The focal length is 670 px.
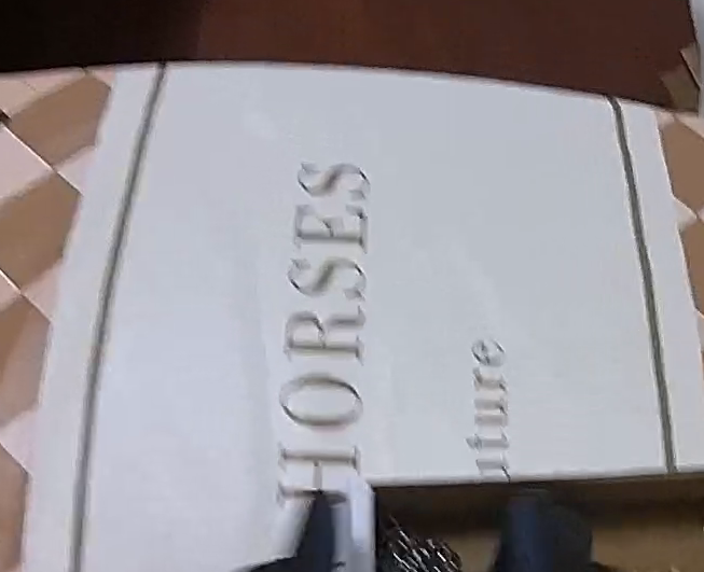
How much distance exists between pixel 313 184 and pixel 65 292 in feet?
0.372

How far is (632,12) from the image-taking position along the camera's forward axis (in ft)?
3.387

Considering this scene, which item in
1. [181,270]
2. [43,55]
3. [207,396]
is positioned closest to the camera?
[207,396]

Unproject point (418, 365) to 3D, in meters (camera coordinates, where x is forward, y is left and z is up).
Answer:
(0.250, -0.025, -0.030)

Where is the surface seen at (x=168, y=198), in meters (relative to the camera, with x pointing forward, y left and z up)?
(0.274, 0.078, 0.038)

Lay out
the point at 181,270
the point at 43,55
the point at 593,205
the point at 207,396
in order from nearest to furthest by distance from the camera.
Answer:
1. the point at 207,396
2. the point at 181,270
3. the point at 593,205
4. the point at 43,55

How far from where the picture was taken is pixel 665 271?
0.900ft

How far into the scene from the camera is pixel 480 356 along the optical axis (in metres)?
0.253

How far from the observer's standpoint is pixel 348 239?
27.1cm

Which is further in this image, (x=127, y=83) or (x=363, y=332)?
(x=127, y=83)

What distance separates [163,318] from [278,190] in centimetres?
7.3

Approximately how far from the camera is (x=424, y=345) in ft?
0.831

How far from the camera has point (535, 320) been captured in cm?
26.0

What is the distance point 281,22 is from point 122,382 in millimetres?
834

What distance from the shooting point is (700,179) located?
299mm

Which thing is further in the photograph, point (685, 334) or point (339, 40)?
point (339, 40)

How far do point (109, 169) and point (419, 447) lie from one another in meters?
0.179

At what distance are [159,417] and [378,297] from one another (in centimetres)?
9.7

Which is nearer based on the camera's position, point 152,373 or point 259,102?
point 152,373

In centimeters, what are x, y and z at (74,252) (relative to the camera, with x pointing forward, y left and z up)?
(26.1, 11.7, 1.5)

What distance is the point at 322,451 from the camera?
0.233 m

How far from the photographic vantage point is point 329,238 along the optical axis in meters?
0.270

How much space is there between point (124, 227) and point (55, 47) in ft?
2.683
